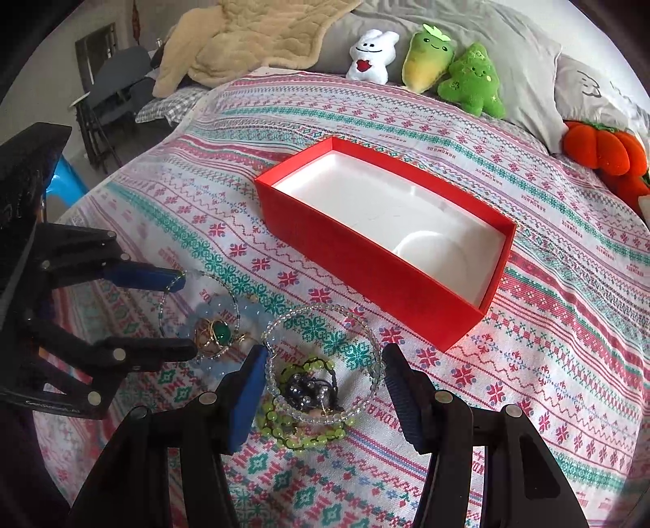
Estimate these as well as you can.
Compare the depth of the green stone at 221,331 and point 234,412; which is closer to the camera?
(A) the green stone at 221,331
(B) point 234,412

B

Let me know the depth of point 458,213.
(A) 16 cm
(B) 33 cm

A

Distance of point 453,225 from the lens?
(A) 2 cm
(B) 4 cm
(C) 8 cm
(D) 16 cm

D

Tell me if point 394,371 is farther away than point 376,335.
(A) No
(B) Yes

A

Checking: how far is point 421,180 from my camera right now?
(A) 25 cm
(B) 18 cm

B

